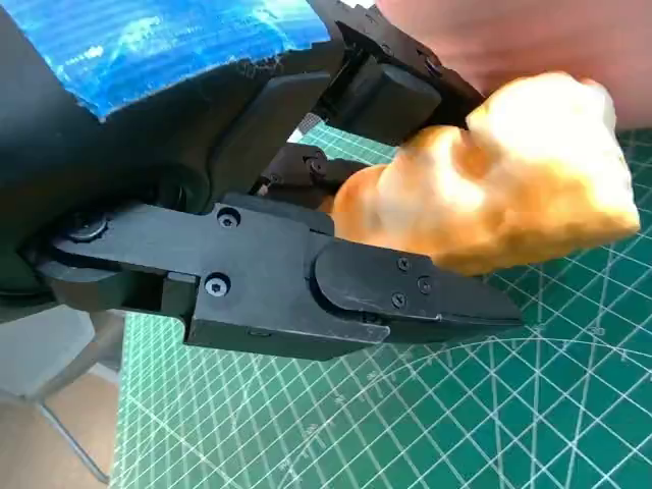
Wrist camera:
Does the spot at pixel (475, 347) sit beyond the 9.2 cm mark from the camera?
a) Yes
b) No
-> a)
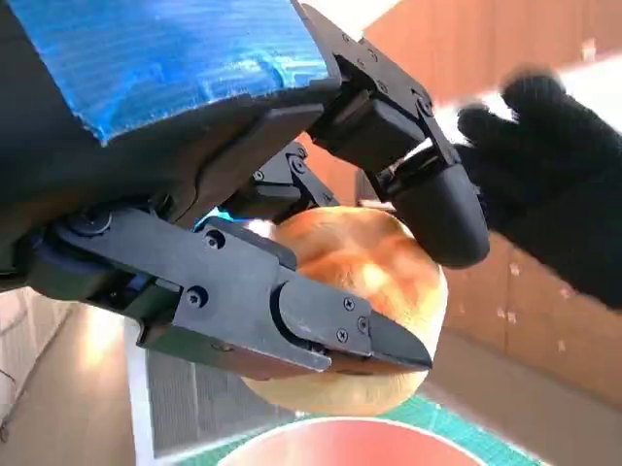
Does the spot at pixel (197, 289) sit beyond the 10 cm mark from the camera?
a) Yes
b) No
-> b)
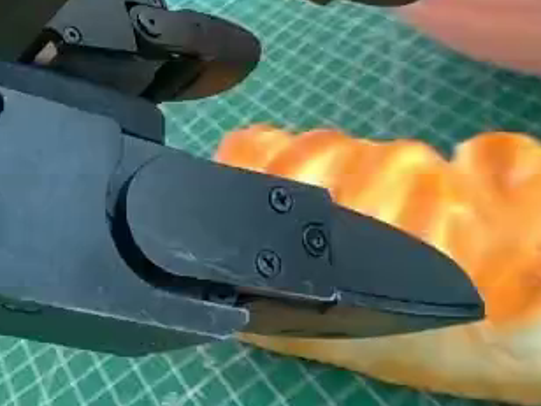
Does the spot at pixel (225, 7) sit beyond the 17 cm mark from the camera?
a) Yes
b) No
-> a)
